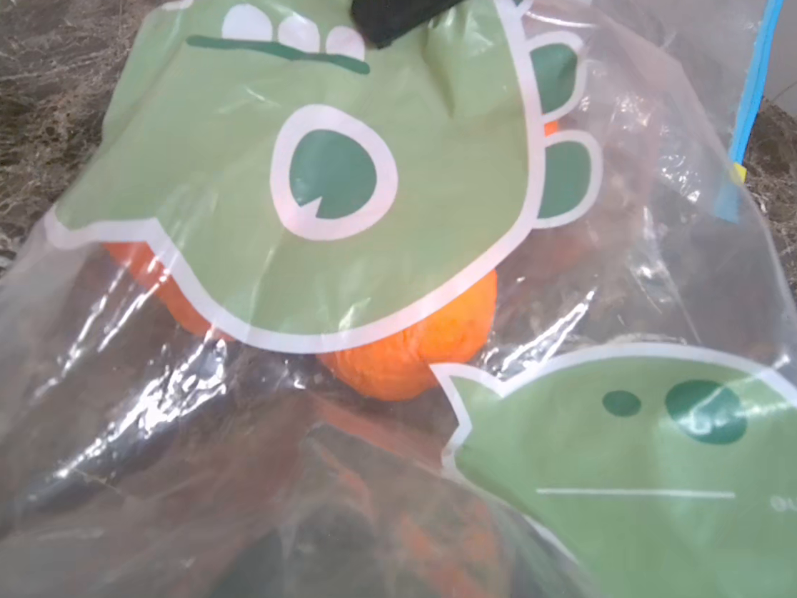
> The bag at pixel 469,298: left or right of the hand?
Right
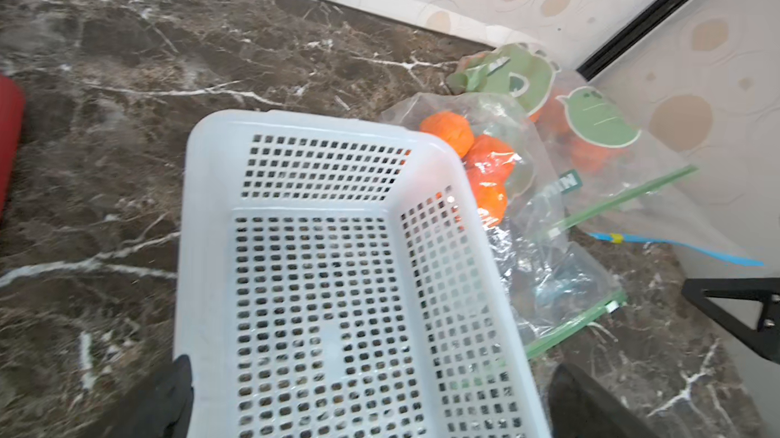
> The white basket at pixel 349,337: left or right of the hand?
Left
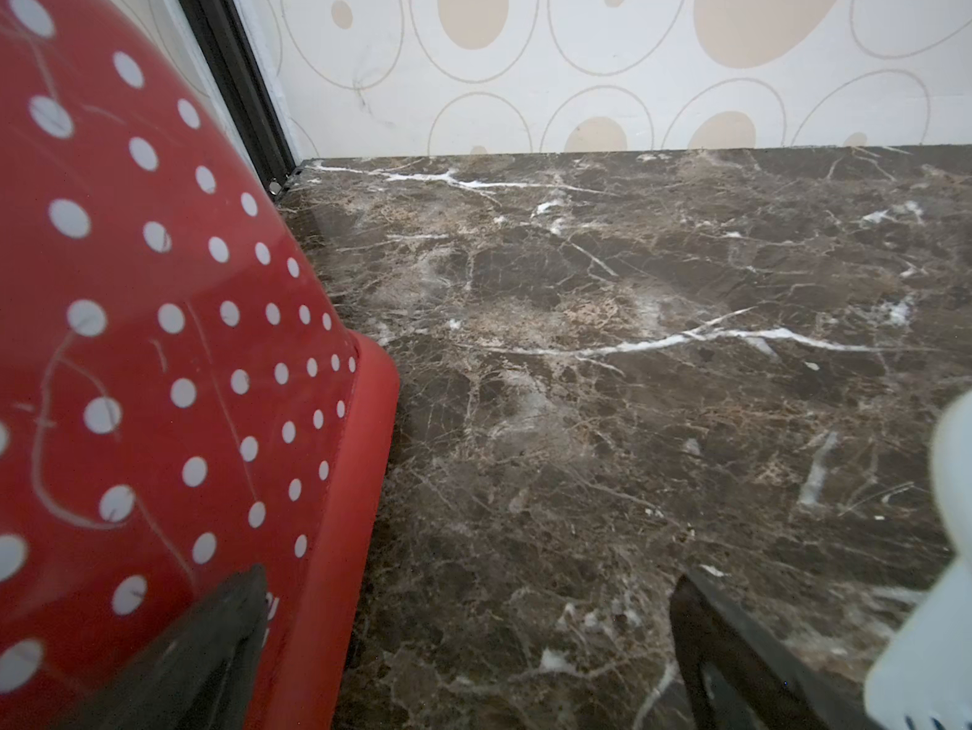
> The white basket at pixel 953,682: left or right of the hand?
Right
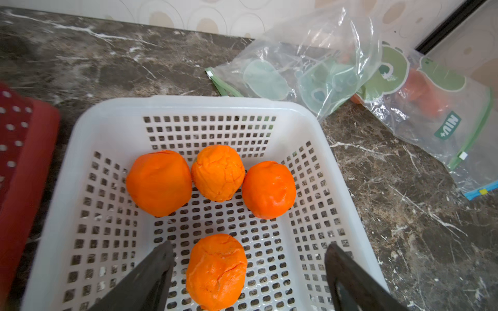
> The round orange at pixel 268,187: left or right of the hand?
Right
